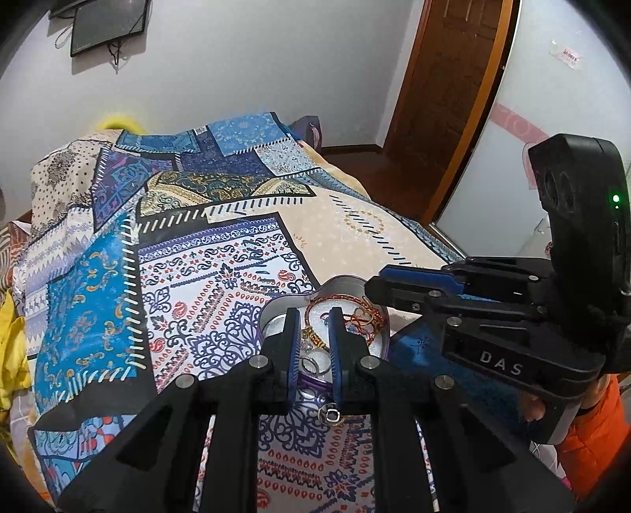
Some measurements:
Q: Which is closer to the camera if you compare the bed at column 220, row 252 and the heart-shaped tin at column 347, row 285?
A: the heart-shaped tin
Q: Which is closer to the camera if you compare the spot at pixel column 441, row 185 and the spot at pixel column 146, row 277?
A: the spot at pixel column 146, row 277
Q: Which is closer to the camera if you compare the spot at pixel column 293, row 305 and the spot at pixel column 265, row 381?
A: the spot at pixel column 265, row 381
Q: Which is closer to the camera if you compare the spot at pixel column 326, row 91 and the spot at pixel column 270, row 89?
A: the spot at pixel column 270, row 89
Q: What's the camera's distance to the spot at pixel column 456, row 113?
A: approximately 130.9cm
